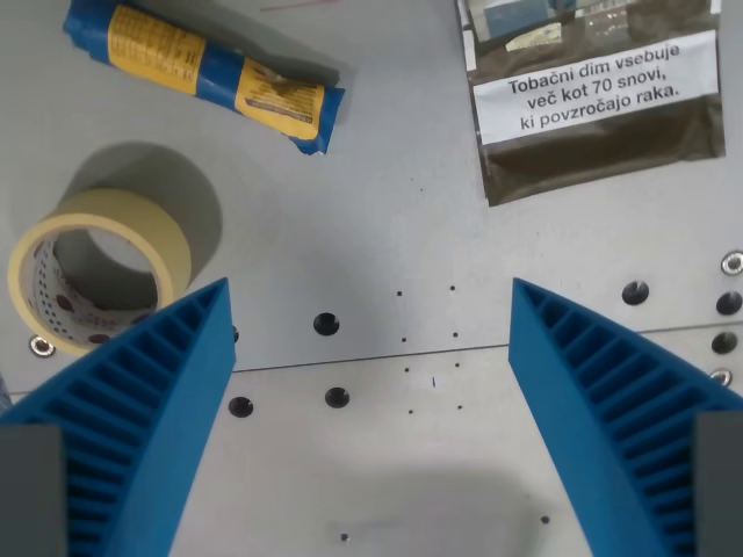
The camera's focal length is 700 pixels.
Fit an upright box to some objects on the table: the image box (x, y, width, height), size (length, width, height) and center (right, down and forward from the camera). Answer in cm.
masking tape roll: [8, 189, 184, 166]; [9.3, 8.3, 5.5]; [-16.4, -0.7, 43.3] cm

